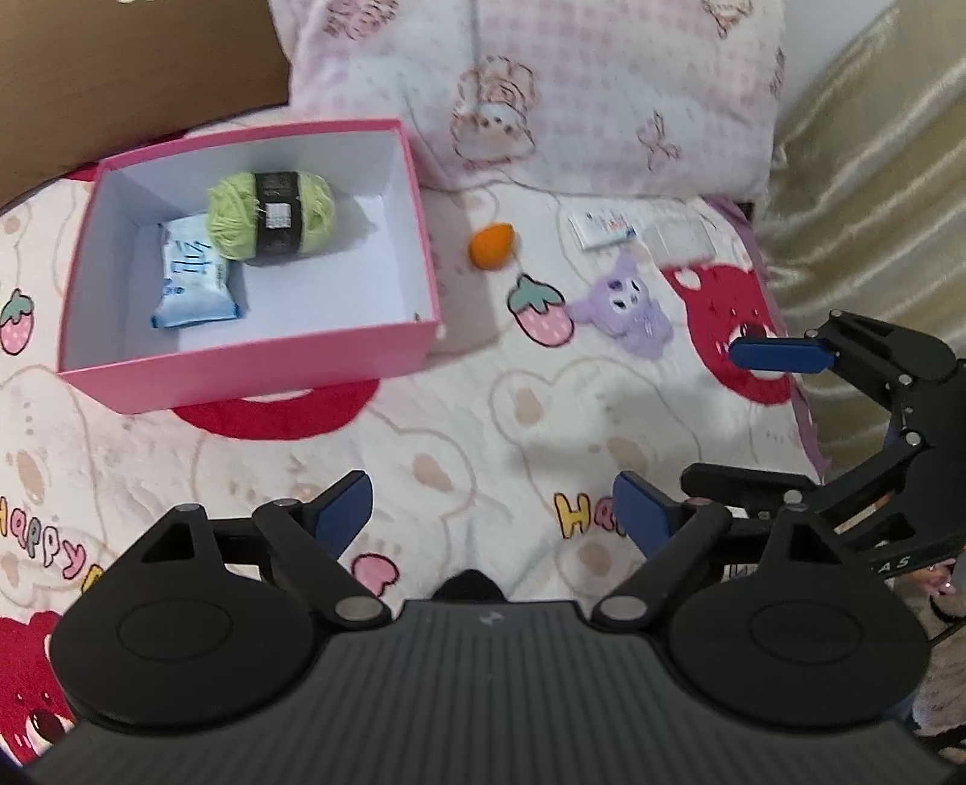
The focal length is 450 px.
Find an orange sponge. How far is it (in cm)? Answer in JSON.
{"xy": [492, 243], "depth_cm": 42.2}
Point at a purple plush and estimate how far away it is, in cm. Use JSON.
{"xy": [625, 302], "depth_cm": 44.0}
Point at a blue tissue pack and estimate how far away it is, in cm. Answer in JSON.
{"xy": [194, 275], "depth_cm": 33.3}
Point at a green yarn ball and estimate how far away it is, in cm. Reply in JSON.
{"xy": [272, 215], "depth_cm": 33.1}
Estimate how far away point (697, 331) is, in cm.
49.9
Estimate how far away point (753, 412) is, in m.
0.48
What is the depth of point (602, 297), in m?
0.44
